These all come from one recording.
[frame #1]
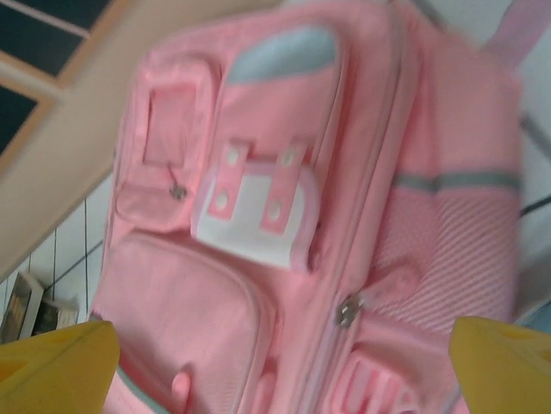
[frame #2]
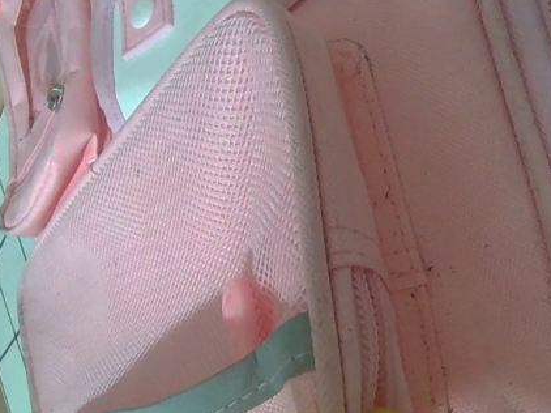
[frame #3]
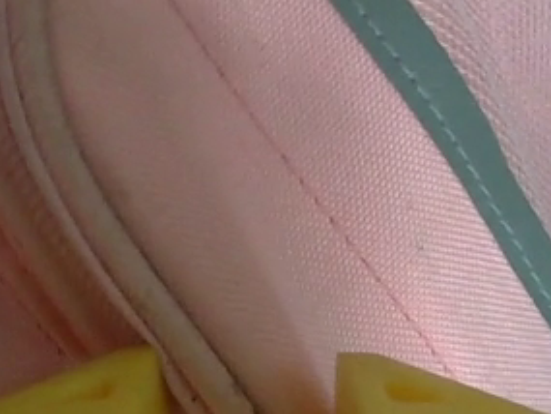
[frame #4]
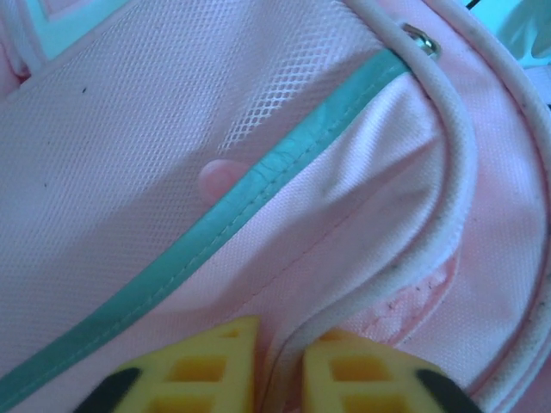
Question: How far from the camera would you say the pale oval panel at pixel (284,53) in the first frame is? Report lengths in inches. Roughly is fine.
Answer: approximately 9 in

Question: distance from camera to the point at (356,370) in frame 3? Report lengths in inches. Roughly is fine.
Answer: approximately 3 in

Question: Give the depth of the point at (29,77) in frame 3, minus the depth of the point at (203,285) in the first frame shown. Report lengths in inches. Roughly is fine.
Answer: -6 in

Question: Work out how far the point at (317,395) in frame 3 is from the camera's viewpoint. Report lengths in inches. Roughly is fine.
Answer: approximately 4 in

